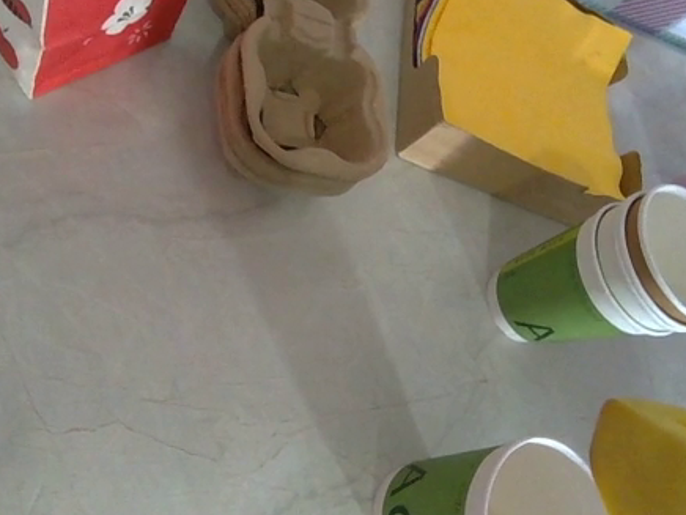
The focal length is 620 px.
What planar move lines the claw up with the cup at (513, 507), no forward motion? Right 0.114 m, down 0.194 m
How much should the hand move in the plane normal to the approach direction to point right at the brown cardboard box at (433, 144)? Right 0.116 m, down 0.092 m
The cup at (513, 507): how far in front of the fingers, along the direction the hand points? 0.136 m
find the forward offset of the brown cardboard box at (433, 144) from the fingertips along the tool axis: 0.368 m
